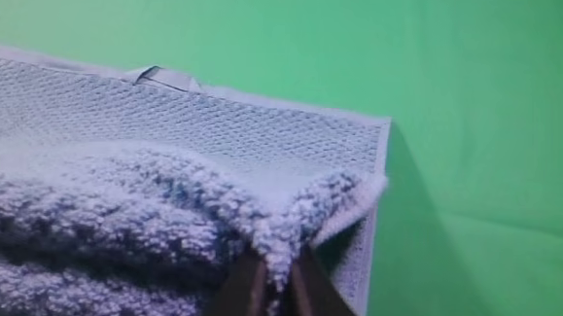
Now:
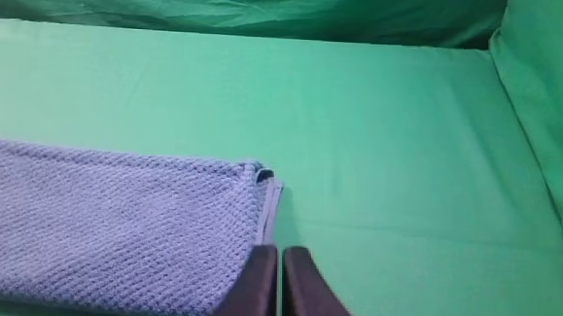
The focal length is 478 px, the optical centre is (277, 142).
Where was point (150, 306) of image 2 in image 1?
out of view
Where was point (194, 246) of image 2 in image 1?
hidden
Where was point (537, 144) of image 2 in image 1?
out of view
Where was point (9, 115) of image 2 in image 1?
out of view
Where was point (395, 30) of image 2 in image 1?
out of view
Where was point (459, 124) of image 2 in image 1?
out of view
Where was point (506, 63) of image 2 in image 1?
out of view
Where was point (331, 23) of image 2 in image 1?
out of view
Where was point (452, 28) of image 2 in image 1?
out of view
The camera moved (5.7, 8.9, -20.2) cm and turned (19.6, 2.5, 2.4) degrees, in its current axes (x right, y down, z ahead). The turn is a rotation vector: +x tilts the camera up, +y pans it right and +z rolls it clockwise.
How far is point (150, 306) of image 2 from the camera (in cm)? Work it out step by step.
In image 1: out of view, so can't triangulate
Depth ≈ 45.3 cm
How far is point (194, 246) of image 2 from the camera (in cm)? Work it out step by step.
In image 1: hidden, so can't triangulate
Depth ≈ 49.3 cm
